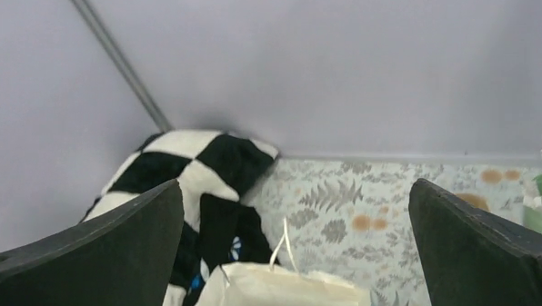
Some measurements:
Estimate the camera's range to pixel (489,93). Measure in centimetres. 73.8 cm from the camera.
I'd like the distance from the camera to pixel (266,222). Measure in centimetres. The depth is 94.0 cm.
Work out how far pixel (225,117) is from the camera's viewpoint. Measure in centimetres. 108.9 cm.
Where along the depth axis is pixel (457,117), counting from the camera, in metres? About 0.804 m from the camera.
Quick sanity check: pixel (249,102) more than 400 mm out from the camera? Yes.
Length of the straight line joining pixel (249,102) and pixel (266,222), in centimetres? That's roughly 30.5 cm.
